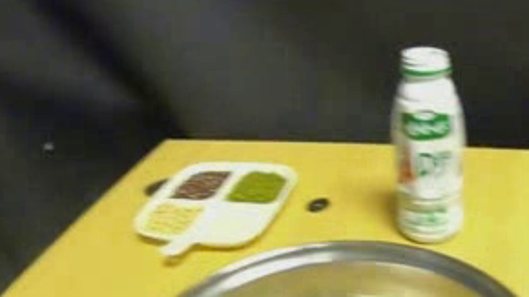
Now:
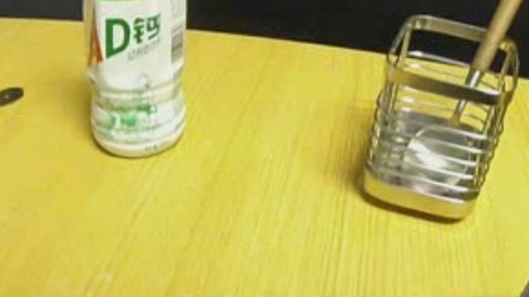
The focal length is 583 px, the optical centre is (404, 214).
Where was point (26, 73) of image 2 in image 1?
[323, 186]
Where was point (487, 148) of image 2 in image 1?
out of view
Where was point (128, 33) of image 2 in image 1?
[432, 162]
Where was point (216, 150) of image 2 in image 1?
[487, 232]
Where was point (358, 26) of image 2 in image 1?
out of view
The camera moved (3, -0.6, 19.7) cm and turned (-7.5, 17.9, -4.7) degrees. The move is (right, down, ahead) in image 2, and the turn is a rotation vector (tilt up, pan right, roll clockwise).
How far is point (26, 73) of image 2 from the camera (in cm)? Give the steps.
In image 1: (323, 186)
Lens distortion: too large to triangulate
Depth by eye ≈ 41.6 cm
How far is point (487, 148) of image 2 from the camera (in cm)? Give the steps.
In image 1: out of view, so can't triangulate
Depth by eye ≈ 34.2 cm
